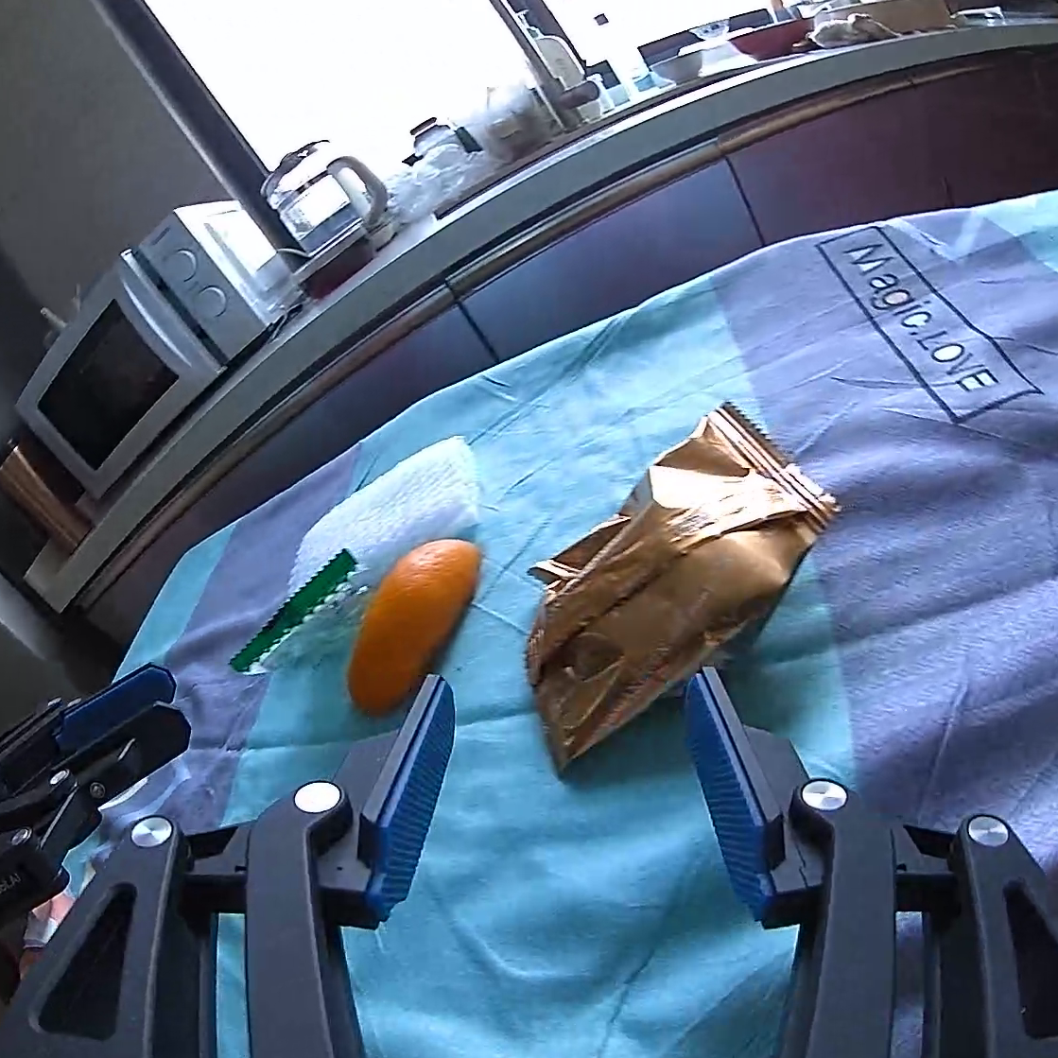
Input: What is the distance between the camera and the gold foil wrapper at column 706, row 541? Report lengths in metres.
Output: 0.146 metres.
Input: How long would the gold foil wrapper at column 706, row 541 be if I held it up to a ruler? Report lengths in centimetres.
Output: I make the gold foil wrapper at column 706, row 541 about 10.0 centimetres.
